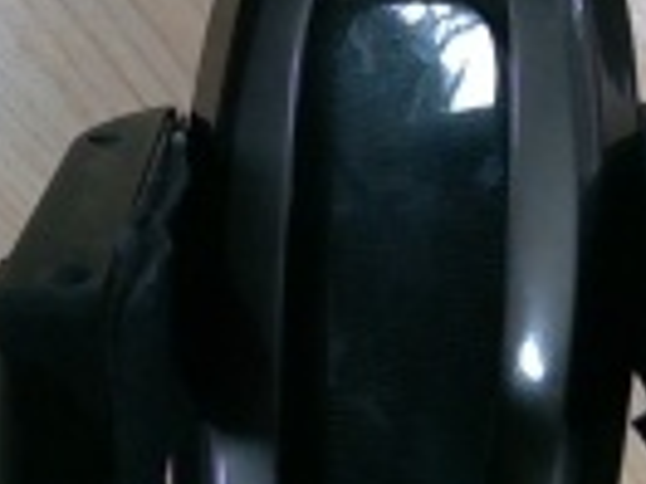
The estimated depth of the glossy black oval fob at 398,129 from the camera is 0.087 m.
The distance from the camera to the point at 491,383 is 0.086 m.
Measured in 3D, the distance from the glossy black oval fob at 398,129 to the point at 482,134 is 0.007 m.
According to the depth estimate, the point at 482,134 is 0.086 m from the camera.
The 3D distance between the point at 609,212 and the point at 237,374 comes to 0.033 m.
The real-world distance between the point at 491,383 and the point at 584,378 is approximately 0.007 m.
